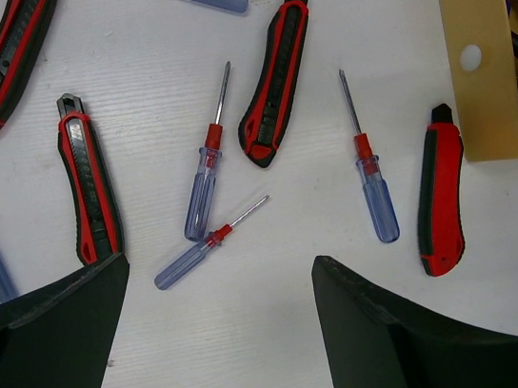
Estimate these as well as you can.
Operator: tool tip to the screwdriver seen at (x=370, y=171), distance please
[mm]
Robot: approximately 233 millimeters
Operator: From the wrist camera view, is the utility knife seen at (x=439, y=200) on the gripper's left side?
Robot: no
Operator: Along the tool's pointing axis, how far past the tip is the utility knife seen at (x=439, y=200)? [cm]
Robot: approximately 14.7 centimeters
